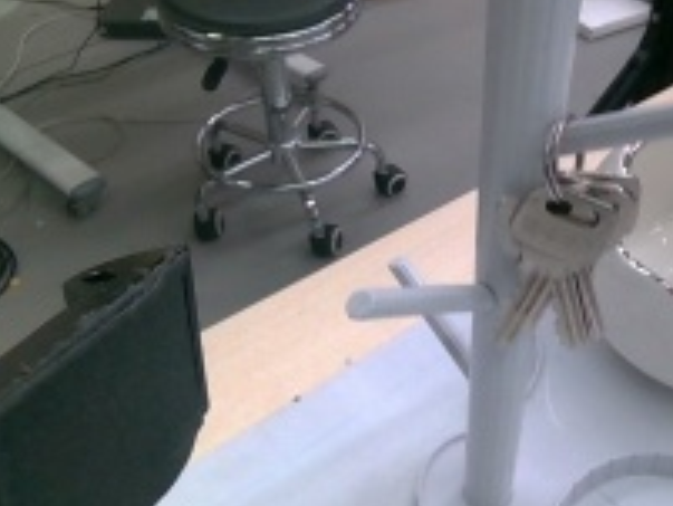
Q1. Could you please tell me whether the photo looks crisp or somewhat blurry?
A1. The photo looks somewhat soft and blurry.

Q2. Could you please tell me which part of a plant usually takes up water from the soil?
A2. The roots usually take up water from the soil.

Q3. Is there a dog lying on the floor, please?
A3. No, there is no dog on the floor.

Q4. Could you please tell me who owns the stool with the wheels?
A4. Sorry, the photo can't show that.

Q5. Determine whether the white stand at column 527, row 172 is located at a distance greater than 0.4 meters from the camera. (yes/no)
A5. No

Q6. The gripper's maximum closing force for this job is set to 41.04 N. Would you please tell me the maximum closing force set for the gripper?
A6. The maximum closing force is set to 41.04 N.

